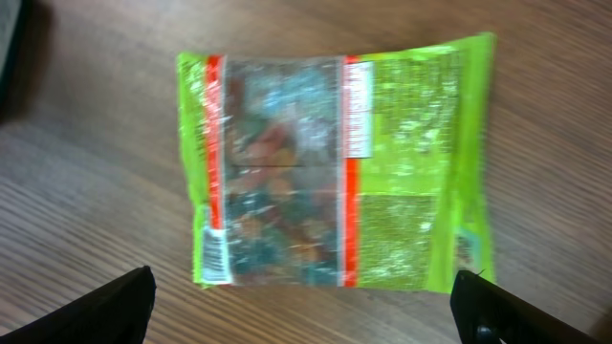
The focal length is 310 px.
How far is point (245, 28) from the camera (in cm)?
17.4
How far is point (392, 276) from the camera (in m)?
0.170
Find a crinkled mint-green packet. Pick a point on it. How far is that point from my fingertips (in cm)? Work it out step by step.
Where the fingertips would meet: at (302, 284), depth ≈ 9.5 cm
Crinkled mint-green packet: at (332, 141), depth ≈ 16.5 cm
Ahead = object depth - fingertip depth = 16.5 - 9.5 = 7.0 cm
Right of the fingertips ≈ 1.6 cm
Down from the fingertips ≈ -5.0 cm
Distance = √(ahead² + right² + down²) = √(7.0² + 1.6² + (-5.0)²) = 8.7 cm
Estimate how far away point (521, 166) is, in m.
0.172
